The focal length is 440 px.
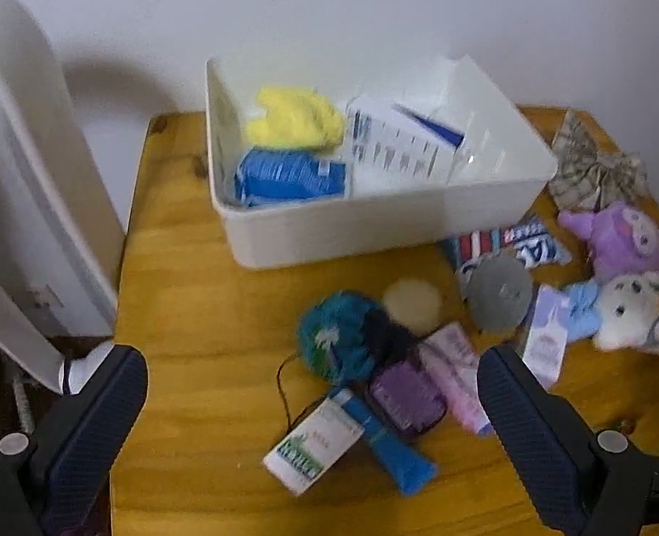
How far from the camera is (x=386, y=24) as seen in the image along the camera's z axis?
1.499ft

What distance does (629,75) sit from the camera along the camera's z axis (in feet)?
1.75

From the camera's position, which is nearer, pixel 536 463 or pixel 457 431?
pixel 536 463

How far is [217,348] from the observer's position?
33.1cm

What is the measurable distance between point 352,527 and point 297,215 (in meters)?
0.23

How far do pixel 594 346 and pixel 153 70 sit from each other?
55.7 centimetres

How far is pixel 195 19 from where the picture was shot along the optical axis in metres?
0.41

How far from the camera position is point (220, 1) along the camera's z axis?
0.40 m

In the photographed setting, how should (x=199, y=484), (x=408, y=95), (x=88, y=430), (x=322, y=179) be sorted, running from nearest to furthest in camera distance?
(x=88, y=430)
(x=199, y=484)
(x=322, y=179)
(x=408, y=95)

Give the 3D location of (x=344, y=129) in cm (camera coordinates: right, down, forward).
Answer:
(1.6, -14.5, 44.8)

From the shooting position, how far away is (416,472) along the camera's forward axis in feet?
0.92

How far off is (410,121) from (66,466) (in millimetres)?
392

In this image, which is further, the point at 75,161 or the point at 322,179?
the point at 322,179

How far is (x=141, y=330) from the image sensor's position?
32.9cm

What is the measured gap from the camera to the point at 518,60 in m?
0.53

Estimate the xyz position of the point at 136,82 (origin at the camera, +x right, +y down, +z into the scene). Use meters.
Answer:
(-0.230, -0.218, 0.455)

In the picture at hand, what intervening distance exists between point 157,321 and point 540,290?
12.47 inches

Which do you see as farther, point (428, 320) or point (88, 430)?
point (428, 320)

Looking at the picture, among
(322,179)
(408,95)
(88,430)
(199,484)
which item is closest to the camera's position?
(88,430)

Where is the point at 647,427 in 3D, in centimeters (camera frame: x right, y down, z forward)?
(30.2, 15.8, 31.7)

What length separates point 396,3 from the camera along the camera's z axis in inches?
17.22

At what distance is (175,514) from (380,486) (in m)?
0.14

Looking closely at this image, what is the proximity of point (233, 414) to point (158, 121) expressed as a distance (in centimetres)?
35.6
